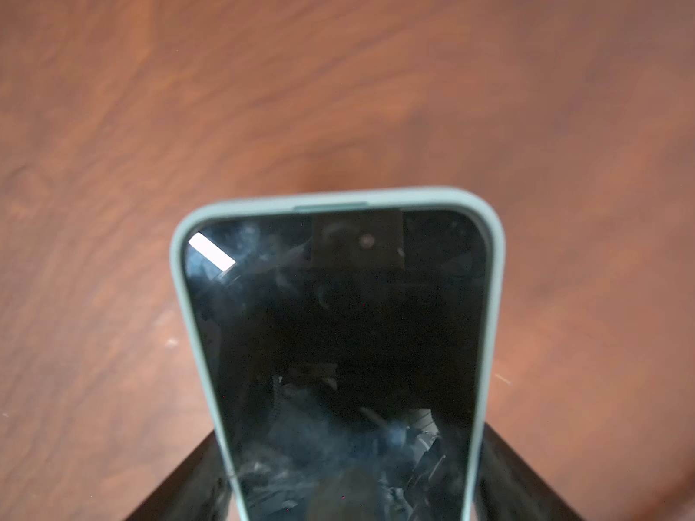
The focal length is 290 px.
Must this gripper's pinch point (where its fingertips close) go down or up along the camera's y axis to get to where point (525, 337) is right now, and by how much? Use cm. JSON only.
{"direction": "up", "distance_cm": 2.0}

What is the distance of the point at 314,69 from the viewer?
0.329ft

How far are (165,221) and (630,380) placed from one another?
213 millimetres

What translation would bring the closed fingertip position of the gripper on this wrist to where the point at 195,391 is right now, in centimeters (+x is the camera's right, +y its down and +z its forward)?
(-6.6, -0.1, 2.8)

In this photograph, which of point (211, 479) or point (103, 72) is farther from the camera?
point (103, 72)

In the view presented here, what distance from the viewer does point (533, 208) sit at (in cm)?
11.5

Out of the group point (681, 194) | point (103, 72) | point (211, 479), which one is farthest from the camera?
point (681, 194)

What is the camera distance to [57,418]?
0.123 meters

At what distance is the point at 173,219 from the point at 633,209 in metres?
0.180

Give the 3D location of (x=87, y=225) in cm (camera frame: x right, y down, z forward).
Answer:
(-9.2, -1.1, 10.6)

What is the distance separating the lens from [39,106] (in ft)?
0.319

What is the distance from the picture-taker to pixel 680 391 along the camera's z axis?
137 mm

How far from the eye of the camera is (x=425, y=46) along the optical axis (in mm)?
101

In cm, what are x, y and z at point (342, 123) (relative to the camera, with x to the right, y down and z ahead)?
(-0.1, -4.5, 10.4)

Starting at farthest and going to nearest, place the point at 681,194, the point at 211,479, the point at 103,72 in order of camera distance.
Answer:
the point at 681,194 > the point at 103,72 > the point at 211,479

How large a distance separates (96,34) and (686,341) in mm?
260

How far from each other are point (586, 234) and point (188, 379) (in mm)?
173

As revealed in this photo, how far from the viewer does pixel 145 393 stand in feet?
0.400

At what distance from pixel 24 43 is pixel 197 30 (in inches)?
2.08

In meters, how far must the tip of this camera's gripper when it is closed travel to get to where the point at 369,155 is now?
0.089

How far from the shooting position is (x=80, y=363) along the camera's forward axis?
0.387ft

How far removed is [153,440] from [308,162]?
0.129 m

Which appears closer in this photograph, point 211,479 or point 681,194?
point 211,479

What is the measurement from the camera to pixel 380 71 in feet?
0.334

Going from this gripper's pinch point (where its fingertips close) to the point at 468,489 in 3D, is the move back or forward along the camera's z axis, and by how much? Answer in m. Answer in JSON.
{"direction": "back", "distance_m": 0.018}

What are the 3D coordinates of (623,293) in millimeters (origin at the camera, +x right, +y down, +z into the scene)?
(121, 14, 125)

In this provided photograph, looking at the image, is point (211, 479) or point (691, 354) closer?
point (211, 479)
